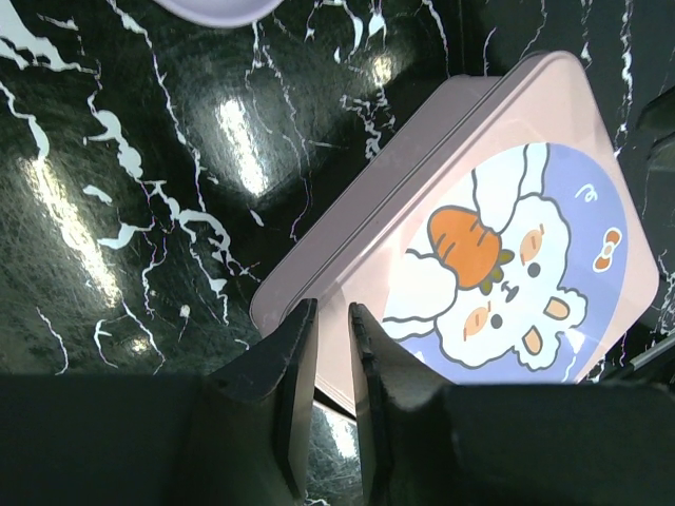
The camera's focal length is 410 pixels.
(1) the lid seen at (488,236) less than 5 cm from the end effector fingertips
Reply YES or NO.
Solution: NO
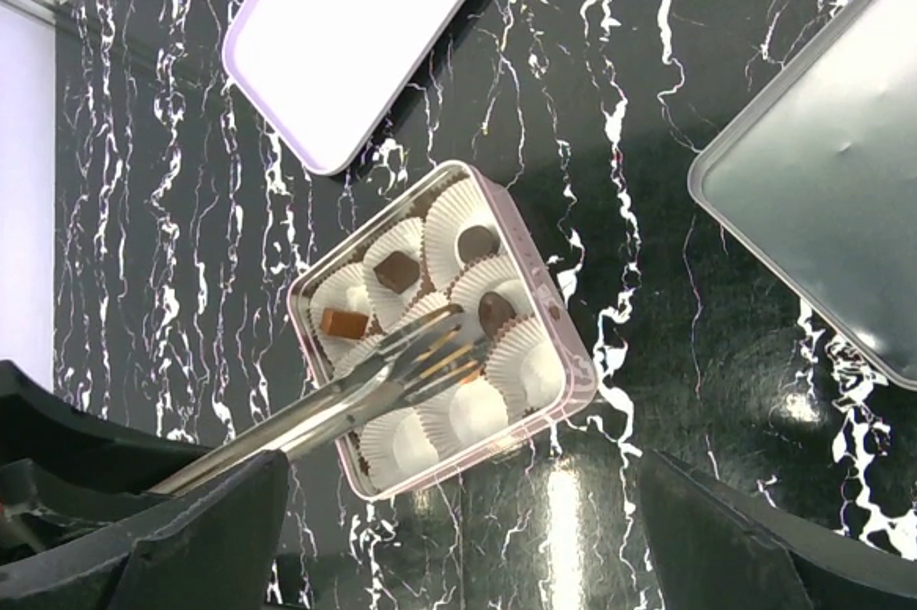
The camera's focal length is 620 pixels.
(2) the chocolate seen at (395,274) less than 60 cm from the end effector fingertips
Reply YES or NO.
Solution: YES
